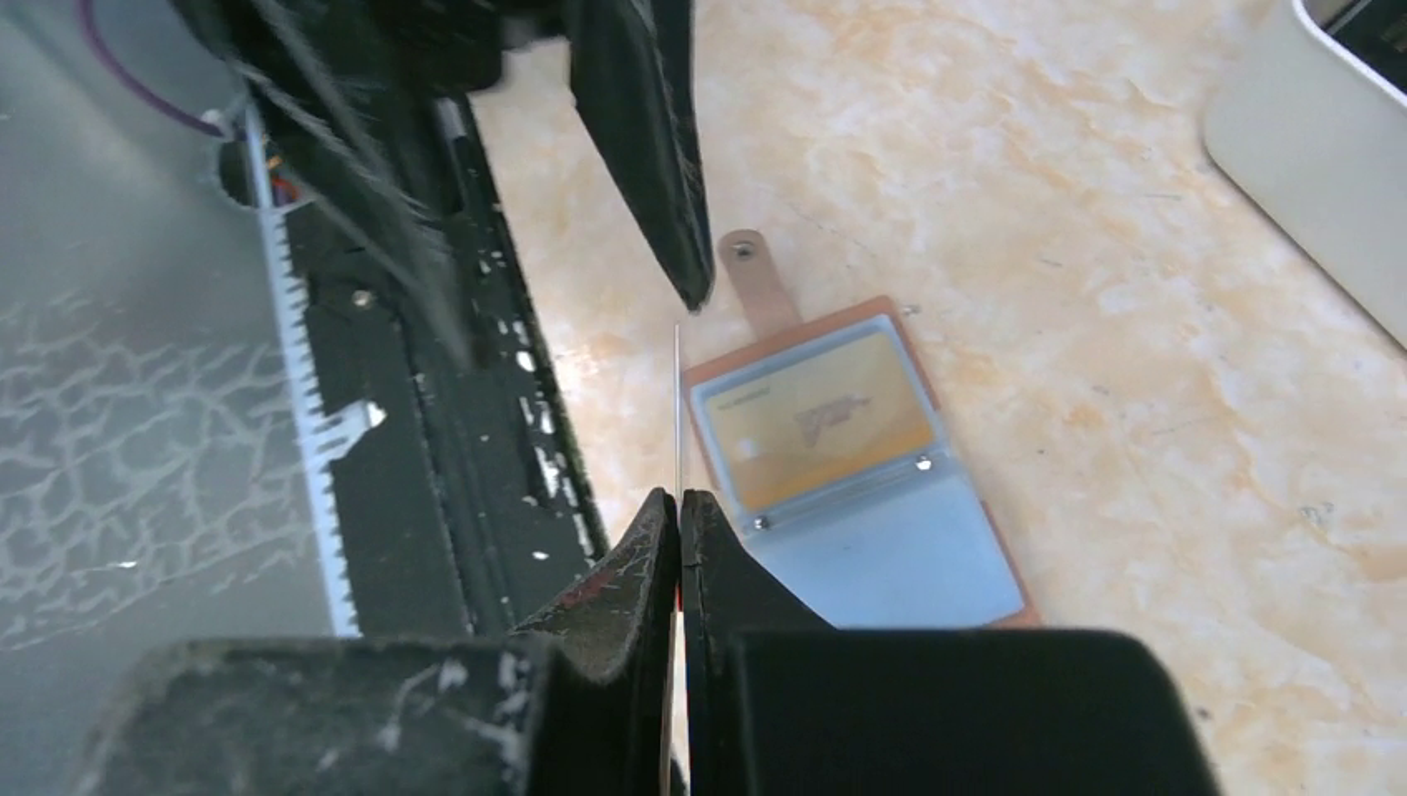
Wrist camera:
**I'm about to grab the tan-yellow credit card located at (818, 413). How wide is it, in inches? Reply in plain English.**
Width-wise, the tan-yellow credit card located at (818, 413) comes in at 2.4 in.

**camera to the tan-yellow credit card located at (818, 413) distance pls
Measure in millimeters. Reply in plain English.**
The camera is separated from the tan-yellow credit card located at (818, 413) by 310 mm.

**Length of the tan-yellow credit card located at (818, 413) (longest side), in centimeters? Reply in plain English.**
At its longest, the tan-yellow credit card located at (818, 413) measures roughly 9.3 cm.

